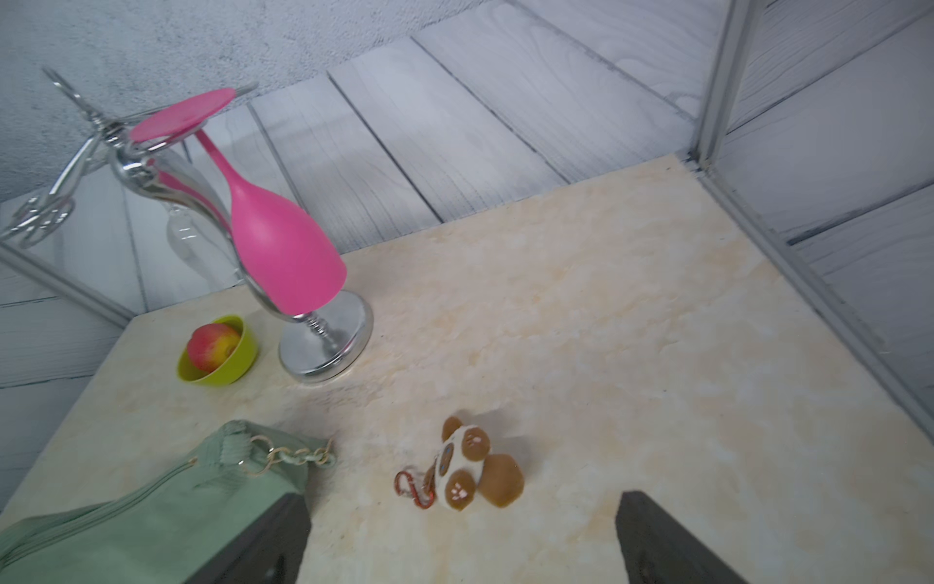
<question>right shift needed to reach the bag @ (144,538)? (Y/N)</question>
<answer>N</answer>
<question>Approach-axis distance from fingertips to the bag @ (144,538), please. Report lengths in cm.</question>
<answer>I'd say 11.8 cm.</answer>
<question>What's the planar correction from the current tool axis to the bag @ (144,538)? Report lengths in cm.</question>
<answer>You'd move 29.9 cm left and 22.8 cm down.</answer>
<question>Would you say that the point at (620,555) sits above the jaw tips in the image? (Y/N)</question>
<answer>N.</answer>
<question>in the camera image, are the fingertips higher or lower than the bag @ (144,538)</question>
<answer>The fingertips are higher in the camera image.</answer>
